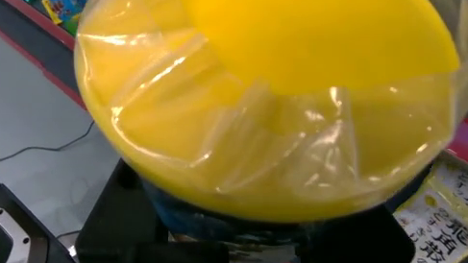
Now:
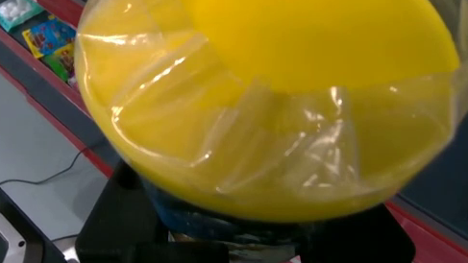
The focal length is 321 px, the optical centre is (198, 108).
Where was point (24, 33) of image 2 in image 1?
[43, 1]
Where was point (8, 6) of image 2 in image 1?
out of view
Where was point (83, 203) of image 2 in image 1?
[98, 166]
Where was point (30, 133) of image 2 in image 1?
[46, 105]
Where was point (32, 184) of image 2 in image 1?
[50, 151]
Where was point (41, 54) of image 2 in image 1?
[60, 20]
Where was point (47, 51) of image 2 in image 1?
[65, 17]
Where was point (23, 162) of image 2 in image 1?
[41, 131]
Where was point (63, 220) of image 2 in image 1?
[81, 182]
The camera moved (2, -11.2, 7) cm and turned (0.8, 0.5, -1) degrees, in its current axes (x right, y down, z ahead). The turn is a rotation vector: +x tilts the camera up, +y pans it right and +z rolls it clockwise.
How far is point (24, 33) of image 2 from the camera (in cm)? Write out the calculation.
In image 1: (43, 1)
Lens distortion: small
Without the rotation = (43, 1) rotated by (-0.8, -0.5, 1) degrees = (42, 3)
Parallax in y = 3 - 33 = -30 px
Pixels from centre = 3 - 108 = -105 px
Depth = (focal length · move down - pixels from centre · move ahead) / parallax = (321 · (-11.2) - (-105) · 7) / (-30) = (-3595.2 - (-735)) / (-30) = -2860.2 / (-30) = 95.3 cm
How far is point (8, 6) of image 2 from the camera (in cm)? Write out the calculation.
In image 1: out of view, so can't triangulate
Depth ≈ 102.4 cm
